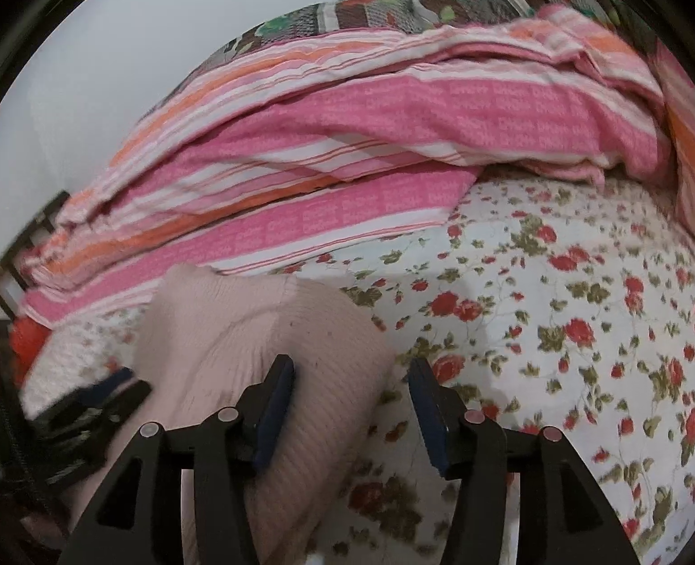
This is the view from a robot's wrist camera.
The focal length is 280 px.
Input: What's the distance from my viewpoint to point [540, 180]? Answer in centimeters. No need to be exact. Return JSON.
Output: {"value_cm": 23}
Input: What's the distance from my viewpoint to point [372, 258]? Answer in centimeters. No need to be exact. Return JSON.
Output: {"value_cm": 22}
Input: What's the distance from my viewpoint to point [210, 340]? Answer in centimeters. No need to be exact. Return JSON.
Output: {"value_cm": 15}
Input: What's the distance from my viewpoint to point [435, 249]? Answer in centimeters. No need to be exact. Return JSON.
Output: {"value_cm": 20}
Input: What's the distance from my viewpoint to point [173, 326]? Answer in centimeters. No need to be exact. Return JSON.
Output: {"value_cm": 19}
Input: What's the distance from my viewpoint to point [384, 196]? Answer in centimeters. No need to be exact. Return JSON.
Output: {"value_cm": 25}
